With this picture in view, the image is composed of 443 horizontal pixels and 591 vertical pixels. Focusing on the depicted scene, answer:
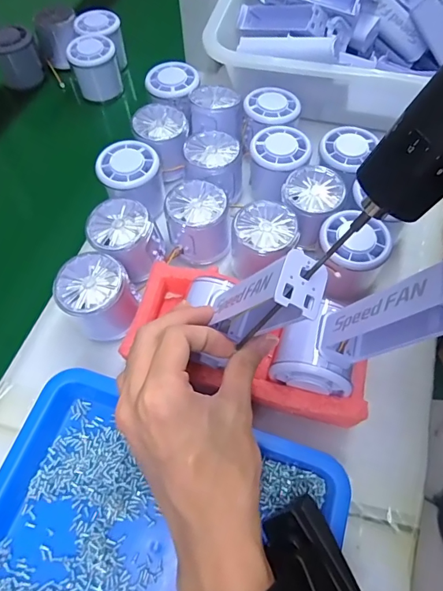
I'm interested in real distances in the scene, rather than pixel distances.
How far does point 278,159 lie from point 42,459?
1.013ft

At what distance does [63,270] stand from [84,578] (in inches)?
8.30

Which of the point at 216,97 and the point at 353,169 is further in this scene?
the point at 216,97

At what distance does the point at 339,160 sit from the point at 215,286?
0.180 metres

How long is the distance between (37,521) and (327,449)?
0.676 feet

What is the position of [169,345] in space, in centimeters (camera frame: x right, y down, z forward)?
(-2.9, 2.8, 24.8)

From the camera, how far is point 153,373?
0.768ft

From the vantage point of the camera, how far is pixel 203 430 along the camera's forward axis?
23.2 cm

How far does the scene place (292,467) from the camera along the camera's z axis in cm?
30.3

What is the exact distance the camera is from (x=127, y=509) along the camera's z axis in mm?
298

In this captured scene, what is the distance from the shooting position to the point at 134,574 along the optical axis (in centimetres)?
28.3

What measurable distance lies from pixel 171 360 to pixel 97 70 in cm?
42.8

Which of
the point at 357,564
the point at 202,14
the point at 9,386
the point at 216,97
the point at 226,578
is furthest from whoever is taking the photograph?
the point at 202,14

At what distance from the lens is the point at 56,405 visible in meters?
0.324

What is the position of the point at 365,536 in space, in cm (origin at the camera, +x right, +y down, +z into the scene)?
(9.8, 16.3, 29.9)

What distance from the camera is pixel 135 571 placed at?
11.19 inches

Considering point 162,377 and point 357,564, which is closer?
point 162,377

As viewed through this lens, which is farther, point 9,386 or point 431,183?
point 9,386

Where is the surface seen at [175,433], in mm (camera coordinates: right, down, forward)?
(-23, 70, 224)

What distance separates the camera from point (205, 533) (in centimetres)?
22.5

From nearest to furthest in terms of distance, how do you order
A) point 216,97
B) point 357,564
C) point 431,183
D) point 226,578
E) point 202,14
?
point 431,183 → point 226,578 → point 357,564 → point 216,97 → point 202,14

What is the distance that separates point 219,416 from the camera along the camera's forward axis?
24.4 cm

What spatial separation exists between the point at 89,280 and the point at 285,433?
19.2 cm
